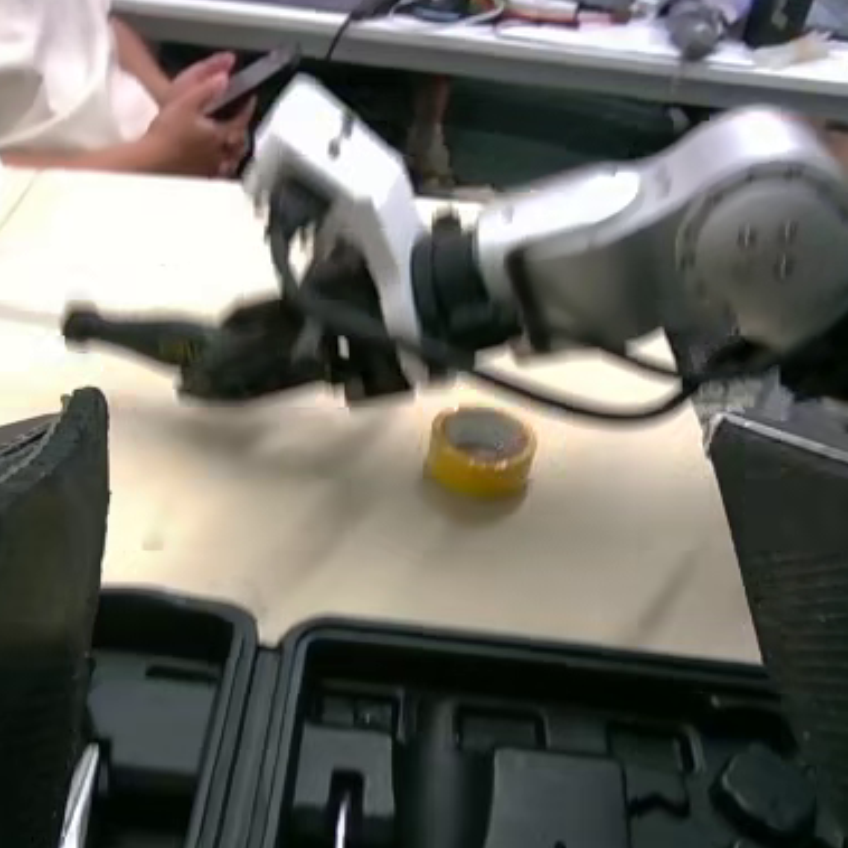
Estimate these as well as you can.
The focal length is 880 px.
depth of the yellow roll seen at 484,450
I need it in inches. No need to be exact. 15 in, roughly.
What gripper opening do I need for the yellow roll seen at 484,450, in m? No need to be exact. About 0.05 m, judging by the image.
